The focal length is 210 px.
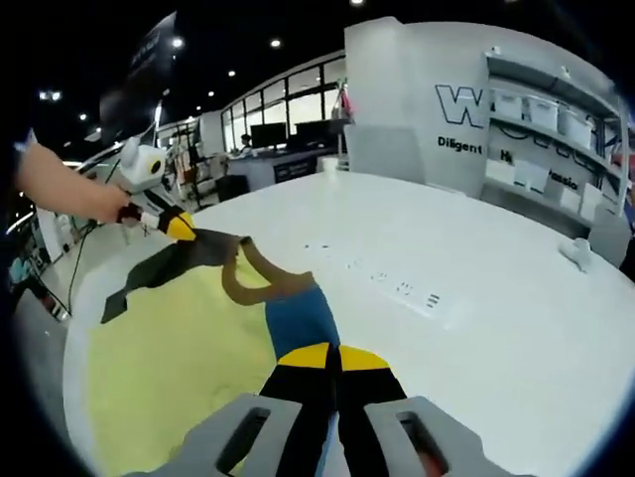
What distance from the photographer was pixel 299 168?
2201 millimetres

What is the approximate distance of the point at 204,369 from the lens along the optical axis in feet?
0.510

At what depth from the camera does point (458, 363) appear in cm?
16.0

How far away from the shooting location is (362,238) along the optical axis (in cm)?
38.3

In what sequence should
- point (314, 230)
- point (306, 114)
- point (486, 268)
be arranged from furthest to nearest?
point (306, 114)
point (314, 230)
point (486, 268)

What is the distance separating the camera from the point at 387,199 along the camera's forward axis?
581 mm

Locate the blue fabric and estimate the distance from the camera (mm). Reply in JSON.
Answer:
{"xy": [298, 318], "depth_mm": 142}

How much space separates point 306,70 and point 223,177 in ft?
8.989

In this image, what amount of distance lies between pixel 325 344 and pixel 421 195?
2.093 ft

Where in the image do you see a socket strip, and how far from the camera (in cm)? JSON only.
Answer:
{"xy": [417, 293], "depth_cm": 25.4}

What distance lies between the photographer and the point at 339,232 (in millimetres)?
411

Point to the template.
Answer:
[160, 378]

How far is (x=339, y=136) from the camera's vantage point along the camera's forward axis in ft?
7.590

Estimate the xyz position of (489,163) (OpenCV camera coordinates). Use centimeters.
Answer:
(127.4, -67.9, 121.5)

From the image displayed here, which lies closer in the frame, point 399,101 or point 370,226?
point 370,226

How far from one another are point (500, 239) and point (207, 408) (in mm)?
573

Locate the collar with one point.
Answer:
(248,283)

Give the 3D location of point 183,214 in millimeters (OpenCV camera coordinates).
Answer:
(-231, -55, 270)

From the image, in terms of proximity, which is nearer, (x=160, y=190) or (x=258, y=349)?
(x=258, y=349)

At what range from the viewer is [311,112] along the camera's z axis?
11.131 ft

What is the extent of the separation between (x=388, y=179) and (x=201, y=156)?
287.4cm
